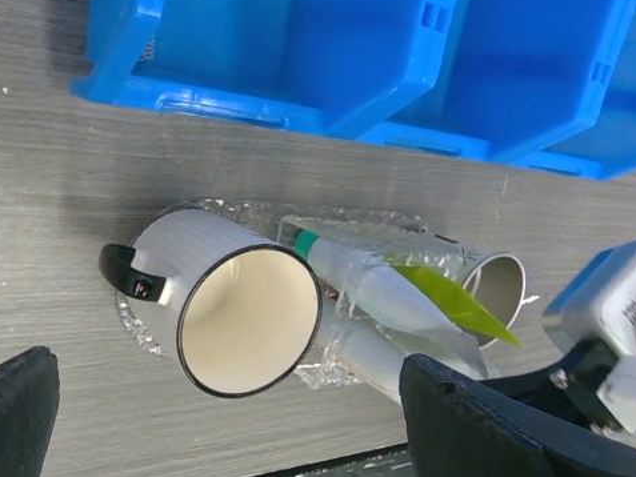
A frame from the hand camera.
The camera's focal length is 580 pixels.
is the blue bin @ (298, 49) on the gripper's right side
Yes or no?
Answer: Yes.
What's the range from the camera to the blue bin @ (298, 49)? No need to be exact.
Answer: I'd say 358 millimetres.
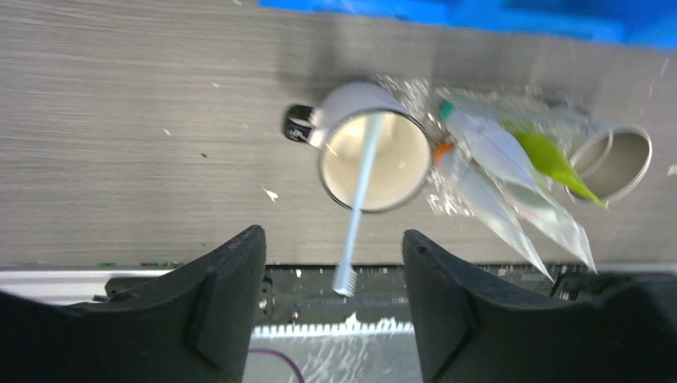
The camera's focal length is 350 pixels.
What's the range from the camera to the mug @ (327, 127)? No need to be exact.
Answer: I'd say 254 millimetres.
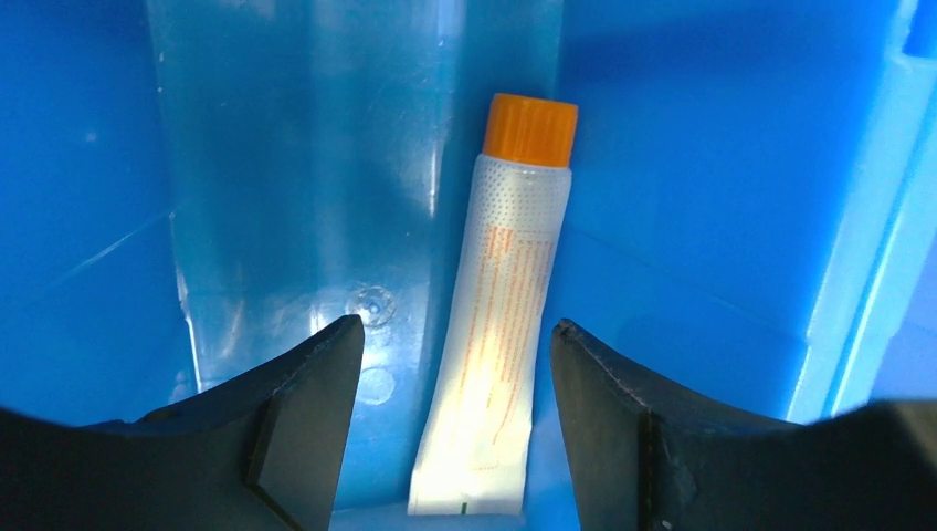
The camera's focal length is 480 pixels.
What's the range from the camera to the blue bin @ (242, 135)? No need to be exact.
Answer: I'd say 147 millimetres.
